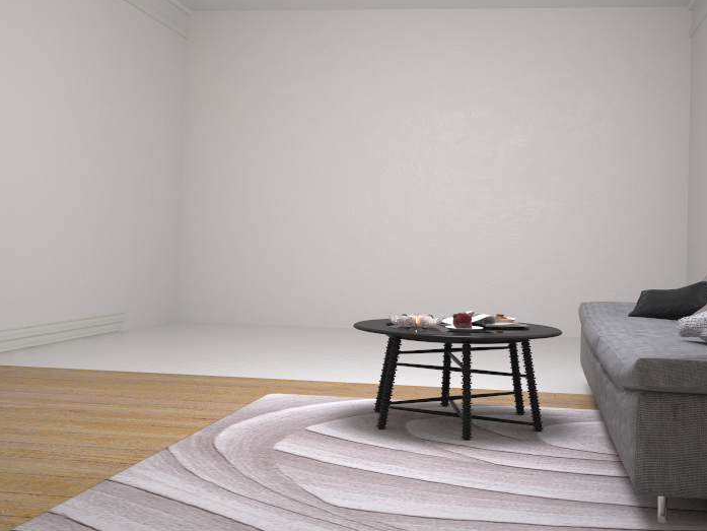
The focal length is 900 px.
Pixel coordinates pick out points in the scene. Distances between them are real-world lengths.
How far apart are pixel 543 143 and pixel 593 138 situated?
0.49 metres

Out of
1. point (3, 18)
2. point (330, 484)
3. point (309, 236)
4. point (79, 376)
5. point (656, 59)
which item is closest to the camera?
point (330, 484)

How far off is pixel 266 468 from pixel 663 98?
21.7ft

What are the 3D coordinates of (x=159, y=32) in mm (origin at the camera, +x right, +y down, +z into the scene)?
(-1865, -2241, 8696)

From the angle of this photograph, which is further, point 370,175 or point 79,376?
point 370,175

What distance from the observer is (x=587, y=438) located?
3.77 m

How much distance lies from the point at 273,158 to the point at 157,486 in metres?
6.53

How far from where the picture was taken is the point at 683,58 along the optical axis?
8385mm

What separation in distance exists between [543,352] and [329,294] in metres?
2.63

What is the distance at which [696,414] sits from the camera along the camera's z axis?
2.51 metres

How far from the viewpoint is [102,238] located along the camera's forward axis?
25.5 feet

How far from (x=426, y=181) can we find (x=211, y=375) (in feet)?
13.1

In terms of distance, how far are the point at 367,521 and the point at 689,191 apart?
264 inches

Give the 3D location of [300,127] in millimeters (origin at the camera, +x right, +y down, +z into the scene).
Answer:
(-535, -1405, 9135)

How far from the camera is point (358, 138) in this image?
9.02 meters

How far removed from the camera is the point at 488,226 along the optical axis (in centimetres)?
877

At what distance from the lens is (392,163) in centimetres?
896

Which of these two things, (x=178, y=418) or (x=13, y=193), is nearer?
(x=178, y=418)

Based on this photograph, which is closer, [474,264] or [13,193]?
[13,193]

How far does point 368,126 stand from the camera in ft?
29.5

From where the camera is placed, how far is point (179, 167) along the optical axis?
930 centimetres

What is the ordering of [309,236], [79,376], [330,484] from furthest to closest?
1. [309,236]
2. [79,376]
3. [330,484]

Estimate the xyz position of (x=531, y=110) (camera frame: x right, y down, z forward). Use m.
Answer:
(1.74, -1.52, 8.67)
